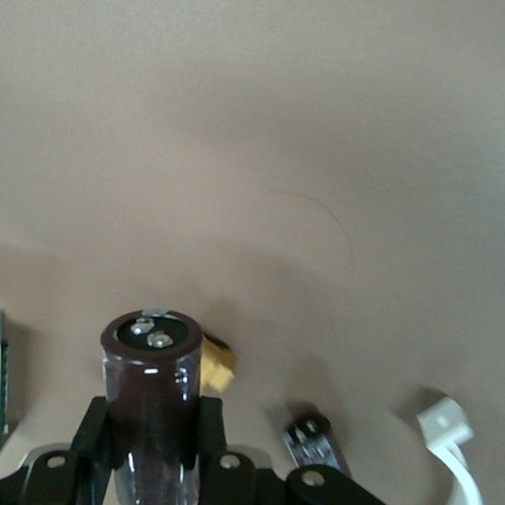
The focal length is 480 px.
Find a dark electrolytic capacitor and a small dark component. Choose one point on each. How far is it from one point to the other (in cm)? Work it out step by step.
Dark electrolytic capacitor: at (151, 422), depth: about 13.4 cm
Small dark component: at (317, 442), depth: about 28.8 cm
Gap in the image plane: about 11.0 cm
Depth gap = 28.8 - 13.4 = 15.4 cm
Straight-line distance = sqrt(gap in the image plane^2 + depth gap^2) = sqrt(11.0^2 + 15.4^2) = 18.9 cm
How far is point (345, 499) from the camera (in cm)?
10.2
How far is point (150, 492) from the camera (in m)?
0.143
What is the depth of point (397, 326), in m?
0.274
